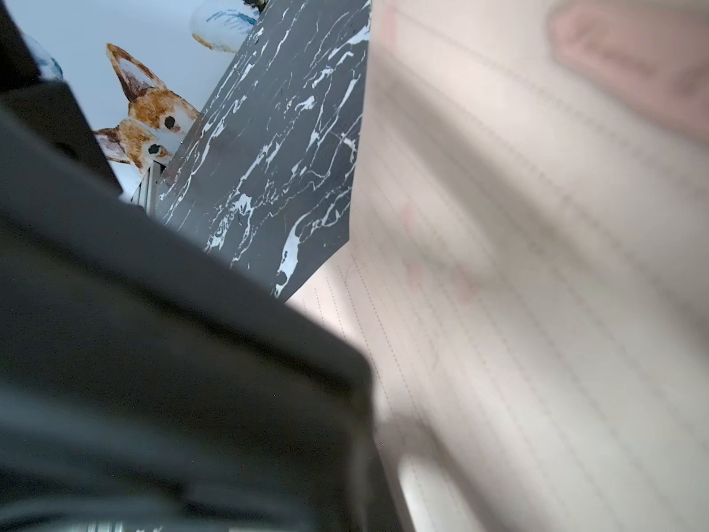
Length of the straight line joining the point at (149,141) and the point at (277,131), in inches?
Around 14.3 inches.
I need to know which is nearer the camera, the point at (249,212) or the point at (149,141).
The point at (249,212), I think.
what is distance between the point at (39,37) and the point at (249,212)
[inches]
Roughly 15.9 inches.
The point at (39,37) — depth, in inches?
Depth: 13.8 inches.
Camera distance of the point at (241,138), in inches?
The point at (241,138) sits about 9.4 inches away.
